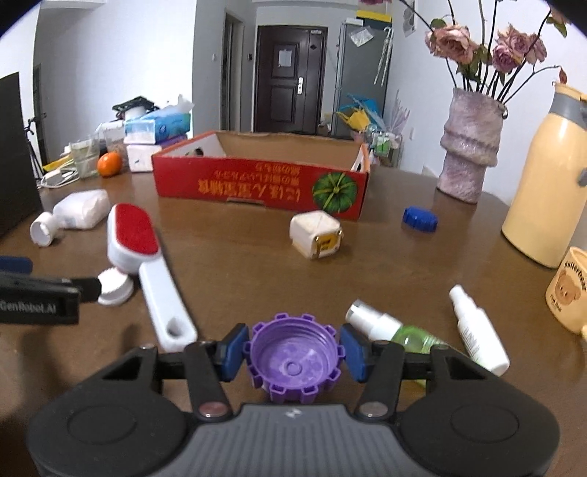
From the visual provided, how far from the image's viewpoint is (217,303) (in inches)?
9.04

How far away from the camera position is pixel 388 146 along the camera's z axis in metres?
1.80

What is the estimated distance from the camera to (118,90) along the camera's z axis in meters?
2.17

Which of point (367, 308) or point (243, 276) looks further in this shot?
point (243, 276)

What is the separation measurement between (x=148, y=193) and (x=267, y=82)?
4655 mm

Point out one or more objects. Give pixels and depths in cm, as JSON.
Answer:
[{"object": "white charger plug", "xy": [316, 235], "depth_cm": 27.1}, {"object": "blue cap", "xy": [420, 219], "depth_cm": 36.1}, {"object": "open red cardboard box", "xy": [257, 187], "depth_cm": 36.6}, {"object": "purple cap", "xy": [294, 361], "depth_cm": 13.3}]

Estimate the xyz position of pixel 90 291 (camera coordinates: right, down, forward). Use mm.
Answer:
(-152, 19, 161)

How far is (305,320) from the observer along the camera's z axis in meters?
0.14

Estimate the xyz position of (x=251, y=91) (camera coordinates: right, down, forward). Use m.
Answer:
(-0.741, -2.995, 3.984)

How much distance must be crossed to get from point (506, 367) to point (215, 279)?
27.0cm

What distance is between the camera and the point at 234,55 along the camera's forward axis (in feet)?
10.31

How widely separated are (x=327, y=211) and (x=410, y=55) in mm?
2171

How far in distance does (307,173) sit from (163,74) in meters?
2.94

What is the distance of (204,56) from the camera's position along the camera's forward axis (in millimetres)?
2236

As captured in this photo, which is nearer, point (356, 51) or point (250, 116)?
point (356, 51)

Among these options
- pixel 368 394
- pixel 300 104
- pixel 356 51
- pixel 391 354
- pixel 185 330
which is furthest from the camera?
pixel 300 104

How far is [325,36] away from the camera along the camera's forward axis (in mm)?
3319

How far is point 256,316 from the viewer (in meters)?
0.22
